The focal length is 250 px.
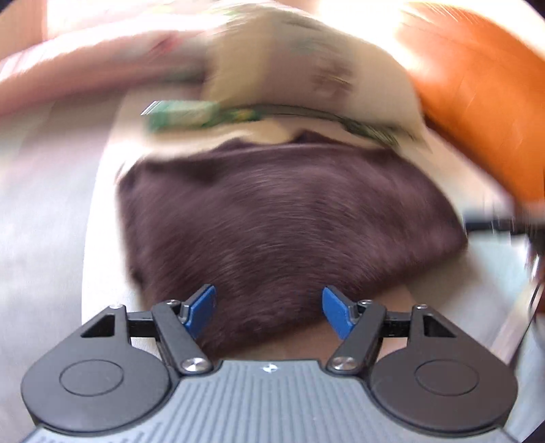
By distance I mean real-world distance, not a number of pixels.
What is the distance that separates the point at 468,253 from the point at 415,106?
0.562 meters

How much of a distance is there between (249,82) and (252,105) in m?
0.061

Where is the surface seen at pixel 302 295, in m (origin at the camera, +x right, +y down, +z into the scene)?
(0.030, 0.062, 0.220)

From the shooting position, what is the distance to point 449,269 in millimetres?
307

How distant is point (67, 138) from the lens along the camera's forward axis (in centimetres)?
42.0

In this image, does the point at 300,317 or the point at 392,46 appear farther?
the point at 392,46

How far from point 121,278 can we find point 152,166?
158 millimetres

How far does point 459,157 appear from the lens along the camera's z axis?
28.46 inches

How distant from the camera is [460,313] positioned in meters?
0.258

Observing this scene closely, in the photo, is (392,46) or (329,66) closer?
(329,66)

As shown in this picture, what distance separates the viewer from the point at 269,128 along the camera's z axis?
0.535 meters

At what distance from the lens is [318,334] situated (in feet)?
0.739

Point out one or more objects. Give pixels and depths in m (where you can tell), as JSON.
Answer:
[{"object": "orange cushion", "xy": [483, 102]}, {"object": "pale bedsheet", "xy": [99, 238], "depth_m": 0.265}, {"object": "dark brown garment", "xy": [272, 218]}]

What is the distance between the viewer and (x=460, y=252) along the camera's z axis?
314 millimetres

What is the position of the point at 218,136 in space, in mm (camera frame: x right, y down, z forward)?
(-103, -184, 478)

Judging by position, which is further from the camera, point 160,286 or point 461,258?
point 461,258

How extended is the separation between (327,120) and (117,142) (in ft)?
1.748

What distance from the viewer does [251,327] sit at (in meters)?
0.203
